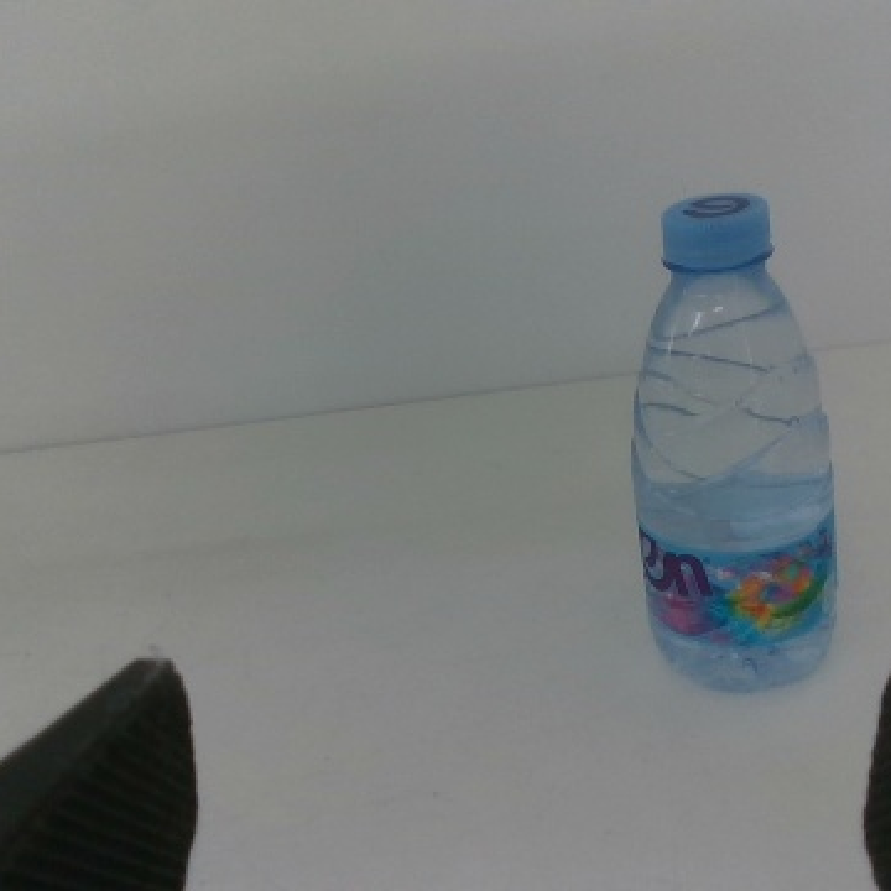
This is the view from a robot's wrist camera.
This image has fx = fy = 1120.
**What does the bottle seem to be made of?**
It seems to be made of clear, thin plastic.

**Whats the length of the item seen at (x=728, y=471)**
Approximately 0.160 m.

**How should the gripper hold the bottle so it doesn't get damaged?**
Grip the sides gently, without crushing it.

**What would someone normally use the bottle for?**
It is normally used for holding and carrying drinking water.

